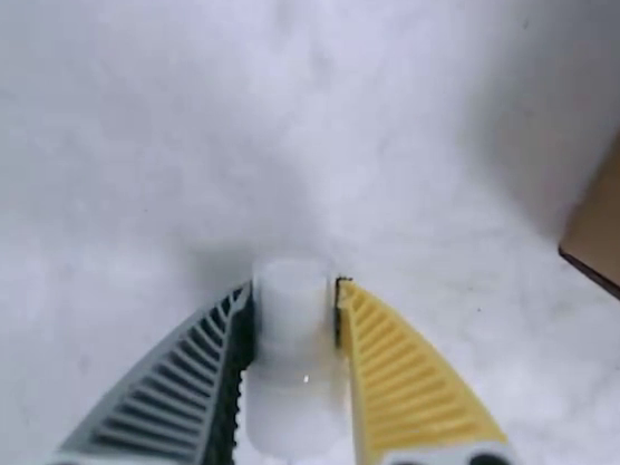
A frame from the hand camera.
Operator: I'd like the distance from the camera to the point at (544,456).
Options: 5.9 inches | 25.7 inches | 53.6 inches | 12.3 inches
Robot: 5.9 inches
Operator: What is the distance between the camera and the point at (137,105)?
Options: 7.4 inches | 5.1 inches
Robot: 5.1 inches
Operator: Range to the point at (235,215)?
Options: 5.3 inches | 8.6 inches
Robot: 5.3 inches
Operator: Let me know the depth of the point at (322,245).
Options: 5.4 inches | 11.8 inches
Robot: 5.4 inches
Operator: From the camera, how far is the point at (37,168)?
Options: 2.6 inches | 5.2 inches
Robot: 5.2 inches
